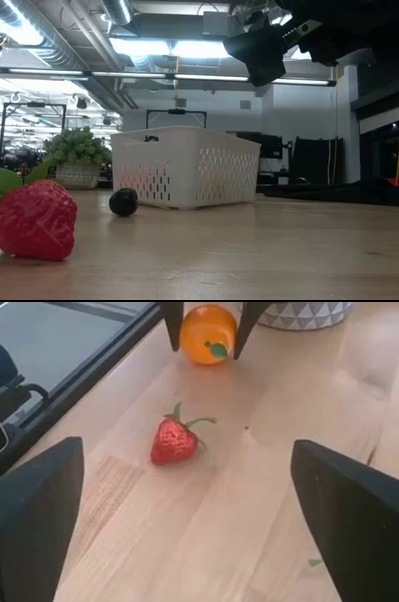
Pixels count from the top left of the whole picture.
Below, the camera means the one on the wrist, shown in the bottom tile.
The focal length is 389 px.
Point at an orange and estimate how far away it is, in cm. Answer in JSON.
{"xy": [207, 333], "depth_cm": 34.4}
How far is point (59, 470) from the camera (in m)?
0.085
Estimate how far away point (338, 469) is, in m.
0.087
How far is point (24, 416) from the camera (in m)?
0.329
